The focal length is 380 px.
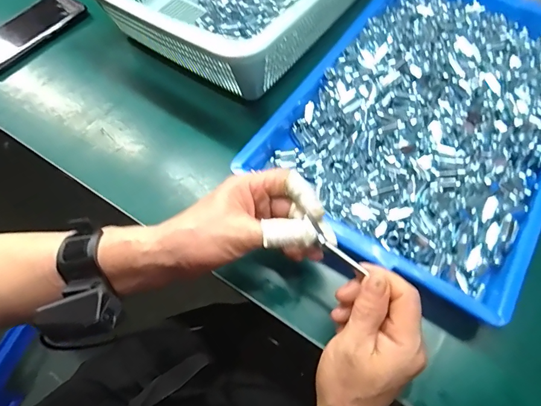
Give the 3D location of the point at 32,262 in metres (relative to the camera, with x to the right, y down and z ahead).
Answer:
(-0.195, 0.049, 0.331)

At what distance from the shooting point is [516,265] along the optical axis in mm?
334

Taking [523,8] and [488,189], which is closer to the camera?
[488,189]

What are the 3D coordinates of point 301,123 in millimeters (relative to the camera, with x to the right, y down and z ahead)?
(38, -95, 454)

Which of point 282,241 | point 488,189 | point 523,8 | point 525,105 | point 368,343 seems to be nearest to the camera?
point 368,343

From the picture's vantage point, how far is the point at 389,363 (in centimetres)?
27.5

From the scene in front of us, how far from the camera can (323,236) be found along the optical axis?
1.053 feet

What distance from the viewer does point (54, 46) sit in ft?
1.88

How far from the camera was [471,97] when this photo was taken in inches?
15.22

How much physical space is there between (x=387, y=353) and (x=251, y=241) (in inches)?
5.20

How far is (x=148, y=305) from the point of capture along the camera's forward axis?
584mm

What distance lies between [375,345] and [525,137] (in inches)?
10.98

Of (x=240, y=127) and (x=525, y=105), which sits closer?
(x=525, y=105)

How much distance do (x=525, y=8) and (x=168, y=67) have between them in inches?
19.31

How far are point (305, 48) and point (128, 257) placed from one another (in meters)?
0.36

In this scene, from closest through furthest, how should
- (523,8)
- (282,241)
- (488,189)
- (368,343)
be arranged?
(368,343) → (282,241) → (488,189) → (523,8)

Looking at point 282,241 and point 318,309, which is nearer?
point 282,241

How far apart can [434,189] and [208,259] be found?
224 mm

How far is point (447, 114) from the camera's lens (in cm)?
38.4

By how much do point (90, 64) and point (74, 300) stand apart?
0.40 metres

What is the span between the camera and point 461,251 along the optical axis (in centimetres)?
35.5

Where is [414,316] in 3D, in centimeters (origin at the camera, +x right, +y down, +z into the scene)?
(10.8, 8.5, 28.3)

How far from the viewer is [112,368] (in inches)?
20.30
